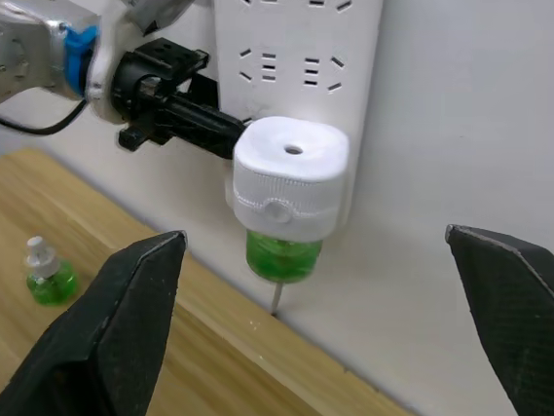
Input: Which object lies further away from the lens, pixel [410, 117] or pixel [256, 352]?
Output: Pixel [256, 352]
Input: Estimate depth: the spare bottle at [47, 278]. Use inches.
Output: 15.2 in
Input: Give an estimate of the distance between the spare bottle at [47, 278] and pixel [10, 274]. Use inches.
Output: 3.0 in
Input: Which is closest to the camera between pixel [10, 274] and pixel [30, 217]?
Output: Pixel [10, 274]
Input: Would pixel [64, 153] be farther from the viewpoint than pixel [328, 108]?
Output: Yes
